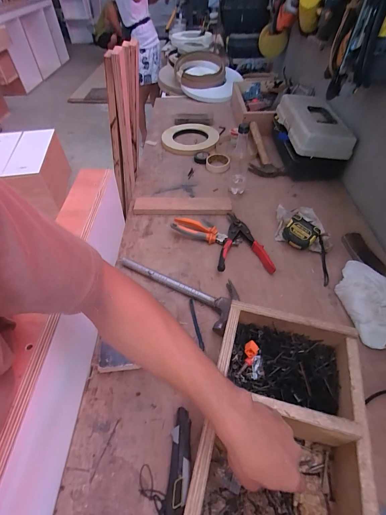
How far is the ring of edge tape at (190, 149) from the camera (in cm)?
109.8
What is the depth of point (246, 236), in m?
0.707
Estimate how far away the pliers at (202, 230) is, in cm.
75.0
